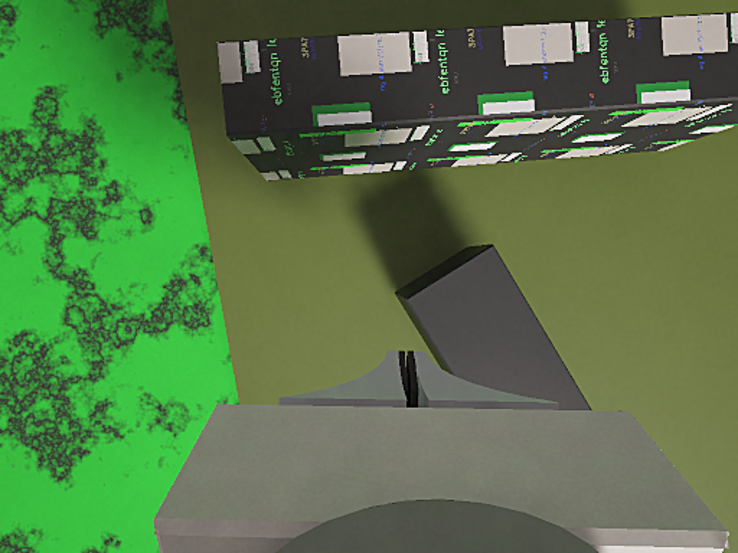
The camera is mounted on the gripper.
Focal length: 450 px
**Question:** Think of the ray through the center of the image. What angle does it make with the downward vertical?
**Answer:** ~4°.

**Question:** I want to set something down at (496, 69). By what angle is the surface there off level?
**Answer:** ~0°.

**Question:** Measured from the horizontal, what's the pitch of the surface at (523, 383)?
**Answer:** ~0°.

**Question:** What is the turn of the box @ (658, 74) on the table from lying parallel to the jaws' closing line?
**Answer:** ~6°.

